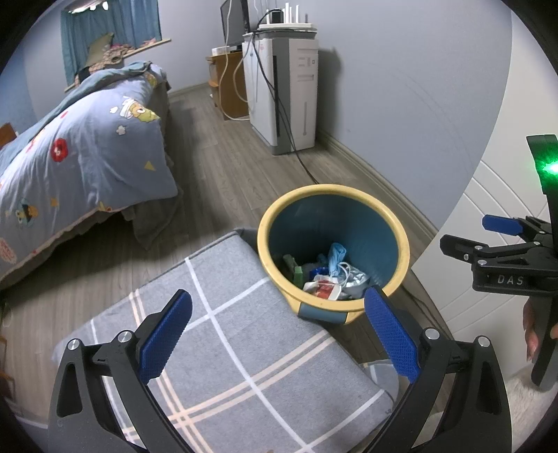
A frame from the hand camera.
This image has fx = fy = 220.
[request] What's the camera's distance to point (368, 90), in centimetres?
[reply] 62.6cm.
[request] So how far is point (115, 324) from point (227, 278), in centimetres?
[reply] 23.4cm.
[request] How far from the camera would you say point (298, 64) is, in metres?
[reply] 0.689m.
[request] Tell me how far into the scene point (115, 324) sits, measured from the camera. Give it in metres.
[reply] 0.273m.
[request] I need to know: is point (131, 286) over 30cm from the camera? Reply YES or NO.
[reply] YES.
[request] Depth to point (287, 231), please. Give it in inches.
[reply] 17.2in.
